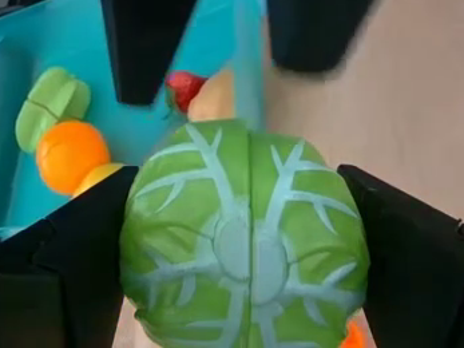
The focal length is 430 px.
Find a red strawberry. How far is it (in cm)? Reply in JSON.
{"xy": [183, 82], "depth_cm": 30.1}
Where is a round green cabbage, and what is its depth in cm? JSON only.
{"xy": [242, 241], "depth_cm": 7.2}
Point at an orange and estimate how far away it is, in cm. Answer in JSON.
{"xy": [72, 153], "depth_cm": 30.8}
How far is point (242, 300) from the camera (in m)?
0.07
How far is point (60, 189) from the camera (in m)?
0.31
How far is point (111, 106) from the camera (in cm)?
36.5
